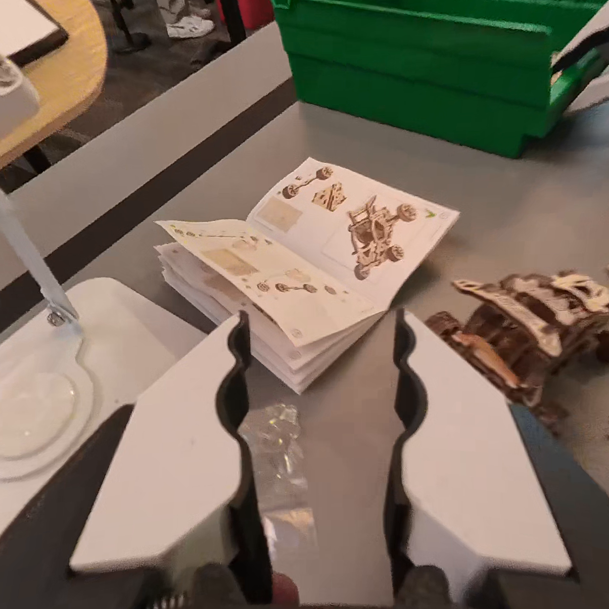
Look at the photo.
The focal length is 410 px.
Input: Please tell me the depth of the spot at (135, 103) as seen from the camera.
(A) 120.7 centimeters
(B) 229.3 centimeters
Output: (B)
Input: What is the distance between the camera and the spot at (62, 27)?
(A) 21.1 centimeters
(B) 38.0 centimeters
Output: (A)
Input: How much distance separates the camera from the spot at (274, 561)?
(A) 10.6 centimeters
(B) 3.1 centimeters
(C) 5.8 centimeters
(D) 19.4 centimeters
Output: (D)
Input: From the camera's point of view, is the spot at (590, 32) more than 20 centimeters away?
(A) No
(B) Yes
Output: (B)
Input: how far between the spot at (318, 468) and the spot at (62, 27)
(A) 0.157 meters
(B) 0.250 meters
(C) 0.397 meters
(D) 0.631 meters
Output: (B)
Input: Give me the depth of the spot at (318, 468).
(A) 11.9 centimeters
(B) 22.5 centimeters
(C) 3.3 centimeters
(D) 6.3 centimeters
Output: (B)
